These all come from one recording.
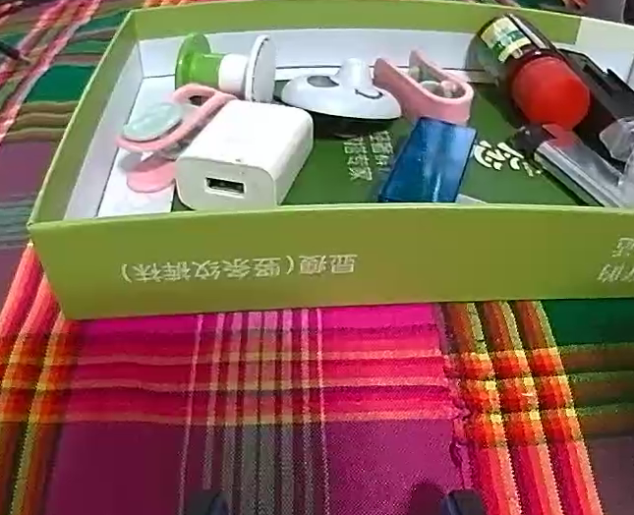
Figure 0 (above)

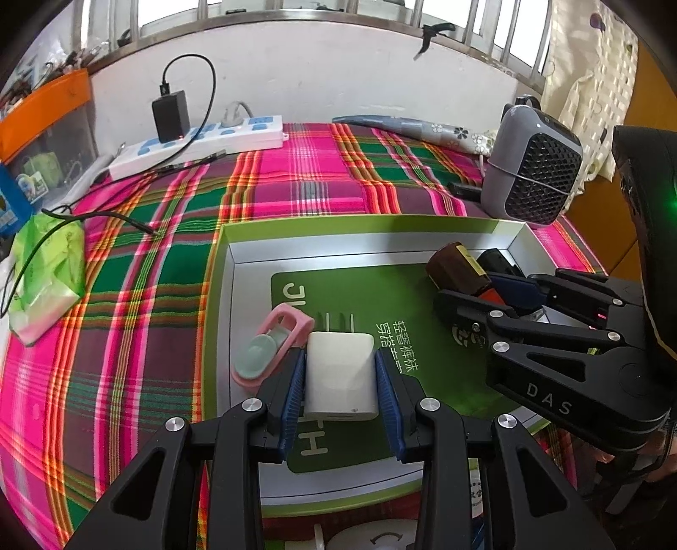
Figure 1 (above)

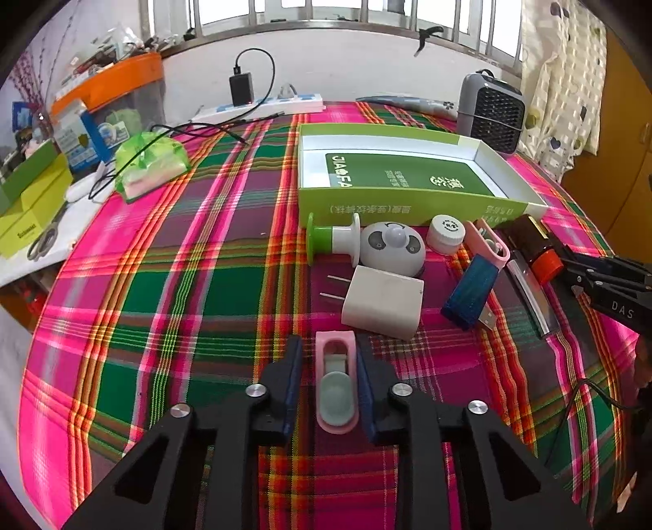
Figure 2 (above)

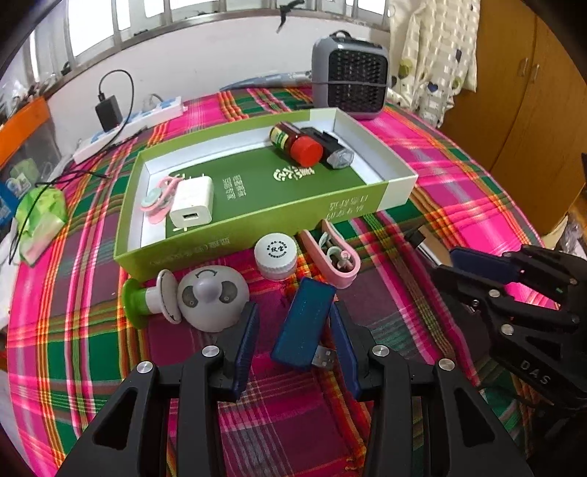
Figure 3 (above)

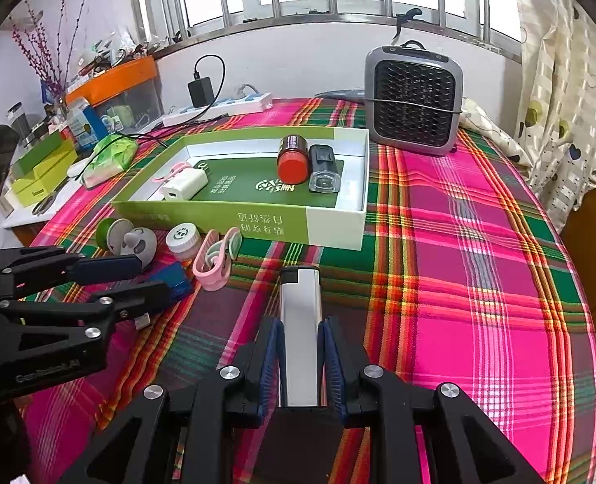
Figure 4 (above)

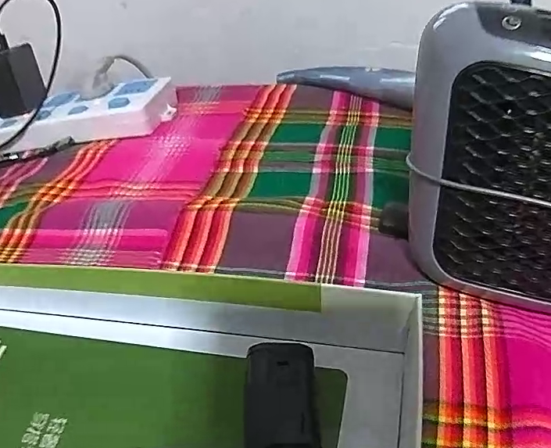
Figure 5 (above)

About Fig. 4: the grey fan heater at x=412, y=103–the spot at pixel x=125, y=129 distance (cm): 69
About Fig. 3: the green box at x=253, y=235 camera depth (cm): 15
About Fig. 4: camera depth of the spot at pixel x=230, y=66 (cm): 55
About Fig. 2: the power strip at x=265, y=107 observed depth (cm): 37
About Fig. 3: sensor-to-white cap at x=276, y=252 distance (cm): 14
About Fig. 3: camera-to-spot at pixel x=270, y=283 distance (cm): 15
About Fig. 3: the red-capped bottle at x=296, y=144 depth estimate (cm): 19
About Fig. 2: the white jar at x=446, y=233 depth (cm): 16
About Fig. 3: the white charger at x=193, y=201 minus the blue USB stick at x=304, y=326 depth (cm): 4
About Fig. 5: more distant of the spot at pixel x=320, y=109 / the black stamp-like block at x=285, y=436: spot at pixel x=320, y=109
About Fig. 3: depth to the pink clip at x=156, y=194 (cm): 16
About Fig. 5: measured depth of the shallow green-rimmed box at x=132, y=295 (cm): 20
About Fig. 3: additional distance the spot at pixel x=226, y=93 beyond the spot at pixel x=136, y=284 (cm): 27
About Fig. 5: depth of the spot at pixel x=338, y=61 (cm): 54
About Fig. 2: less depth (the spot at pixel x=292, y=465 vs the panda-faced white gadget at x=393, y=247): spot at pixel x=292, y=465
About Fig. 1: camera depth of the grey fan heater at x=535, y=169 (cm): 17
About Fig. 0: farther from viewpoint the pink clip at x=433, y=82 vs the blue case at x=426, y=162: pink clip
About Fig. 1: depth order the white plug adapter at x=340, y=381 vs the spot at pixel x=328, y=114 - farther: spot at pixel x=328, y=114
